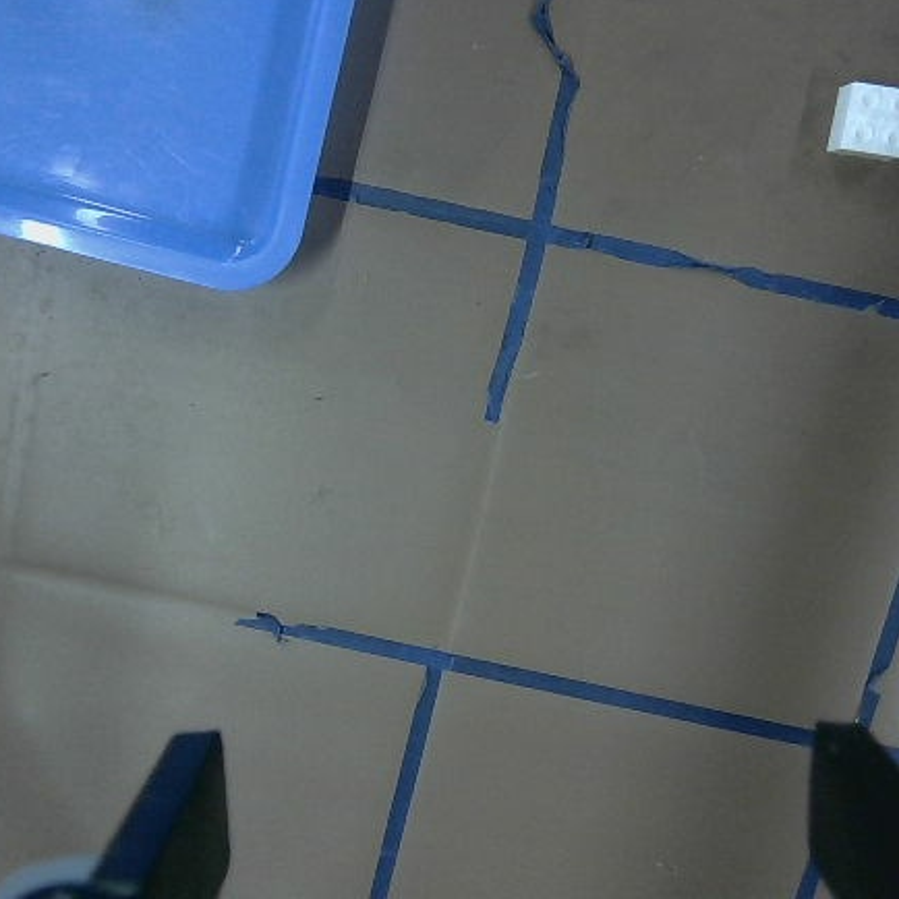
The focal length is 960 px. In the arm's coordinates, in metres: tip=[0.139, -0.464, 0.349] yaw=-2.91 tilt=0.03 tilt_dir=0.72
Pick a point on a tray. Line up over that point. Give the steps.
Tray: pixel (98, 81)
Spot straight below the gripper: (485, 438)
Offset right in the picture ≈ -0.193 m
Offset up in the picture ≈ 0.188 m
Picture right, in the arm's axes = (cos(yaw), sin(yaw)) = (cos(-2.91), sin(-2.91)) = (-0.973, -0.230)
Picture up, in the arm's axes = (-sin(yaw), cos(yaw)) = (0.230, -0.973)
Move = offset right * picture right + offset up * picture up = -0.193 * (-0.973, -0.230) + 0.188 * (0.230, -0.973) = (0.231, -0.139) m
Goal = tip + move = (0.139, -0.464) + (0.231, -0.139) = (0.370, -0.603) m
Distance to move = sqrt(0.231^2 + (-0.139)^2) = 0.270 m
Lined up before the move (within 0.02 m)? 0.270 >= 0.02, so no
